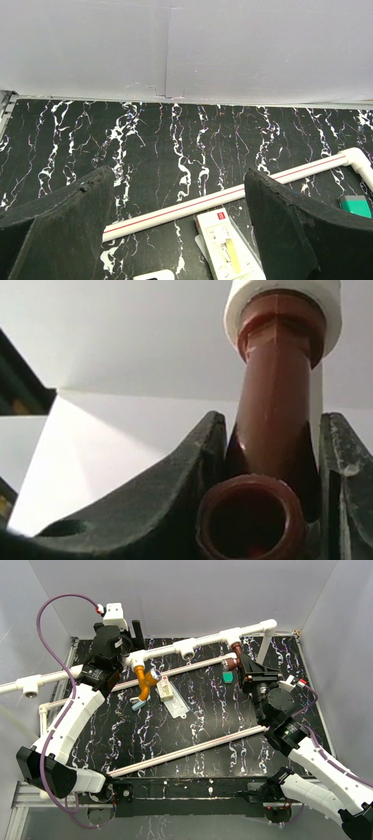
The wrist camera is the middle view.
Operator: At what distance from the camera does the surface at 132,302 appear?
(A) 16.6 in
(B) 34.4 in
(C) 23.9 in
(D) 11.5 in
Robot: B
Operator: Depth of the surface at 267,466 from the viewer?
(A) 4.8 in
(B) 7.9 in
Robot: A
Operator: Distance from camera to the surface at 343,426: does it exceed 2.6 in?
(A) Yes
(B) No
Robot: A
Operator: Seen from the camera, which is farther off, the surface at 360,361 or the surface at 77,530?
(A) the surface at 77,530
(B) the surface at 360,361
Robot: B
